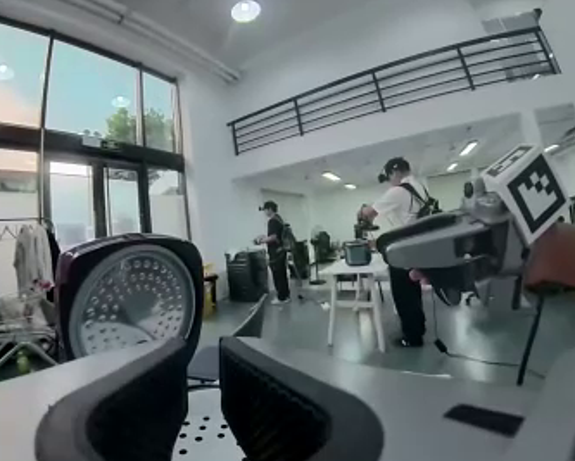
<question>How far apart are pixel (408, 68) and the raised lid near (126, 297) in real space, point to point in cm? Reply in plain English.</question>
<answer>The vector from pixel (408, 68) to the raised lid near (126, 297) has a length of 533 cm.</answer>
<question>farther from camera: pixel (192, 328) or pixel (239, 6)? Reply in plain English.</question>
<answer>Out of pixel (192, 328) and pixel (239, 6), the one further from the camera is pixel (239, 6).</answer>
